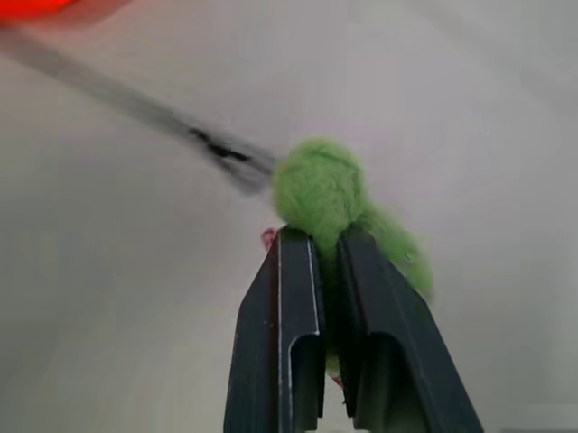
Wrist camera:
[request] What is the distance between the camera and the surface at 321,187? Roughly is fine.
[reply] The depth of the surface at 321,187 is 3 inches.
[request] The surface at 385,243 is how far from the camera? Roughly is fine.
[reply] The surface at 385,243 has a depth from the camera of 4 inches.
[request] which one closer to camera, the surface at 304,153 or the surface at 359,395?
[reply] Looking at the surface at 304,153 and the surface at 359,395, the camera sits closer to the surface at 359,395.
[request] Say how far the surface at 359,395 is from the surface at 304,153. Roughly is fine.
[reply] Going straight from the surface at 359,395 to the surface at 304,153 covers 2 inches.
